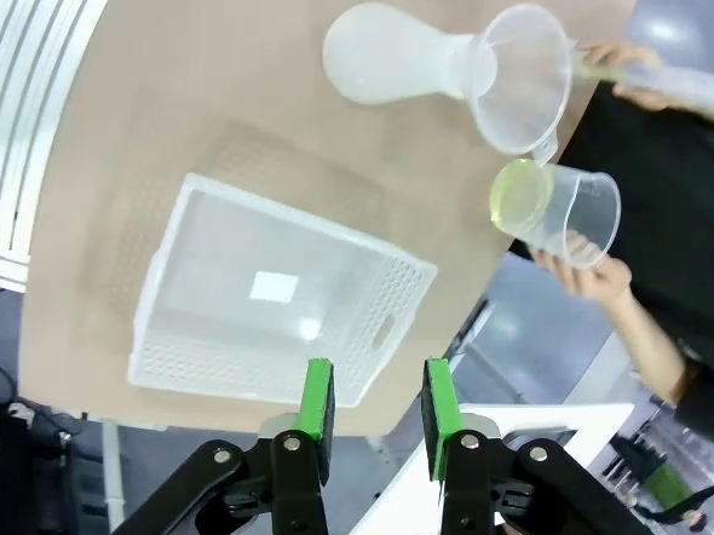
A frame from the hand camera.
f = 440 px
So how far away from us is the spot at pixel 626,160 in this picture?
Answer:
~530 mm
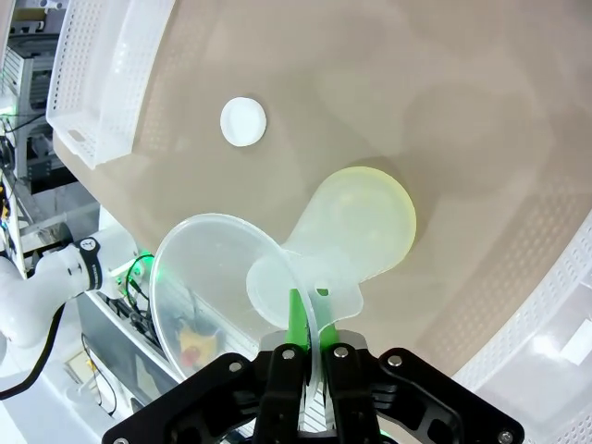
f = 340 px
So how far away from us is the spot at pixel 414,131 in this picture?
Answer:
~279 mm
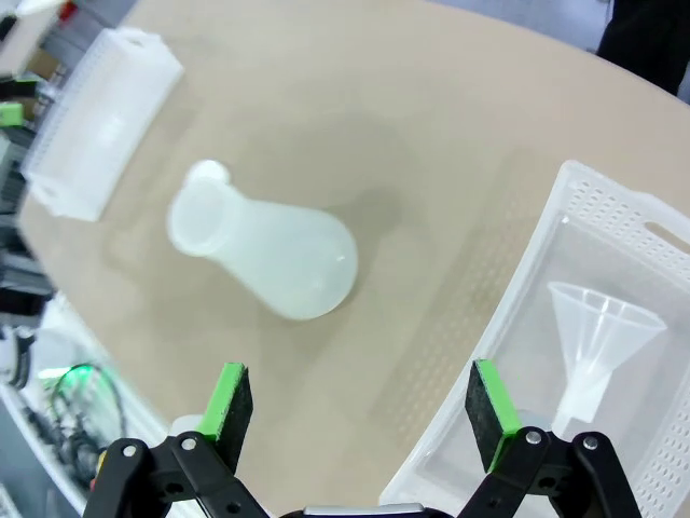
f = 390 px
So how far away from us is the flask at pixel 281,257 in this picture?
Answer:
~268 mm
